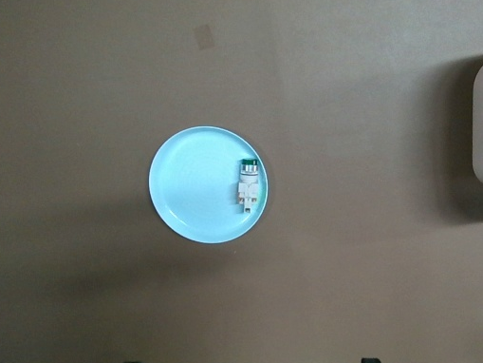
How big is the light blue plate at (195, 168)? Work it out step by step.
True span ≈ 18.5 cm
Opposite edges: (149, 184), (267, 184)
Apparent span = 267 - 149 = 118 px
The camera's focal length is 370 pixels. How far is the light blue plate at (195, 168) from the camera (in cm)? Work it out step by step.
Distance = focal length · true span / apparent span = 370 · 18.5 / 118 = 58.0 cm
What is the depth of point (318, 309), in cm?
66.0
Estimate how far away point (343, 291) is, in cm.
64.9
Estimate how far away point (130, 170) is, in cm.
58.0
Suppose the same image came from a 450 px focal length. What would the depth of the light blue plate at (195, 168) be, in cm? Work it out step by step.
Distance = focal length · true span / apparent span = 450 · 18.5 / 118 = 70.6 cm
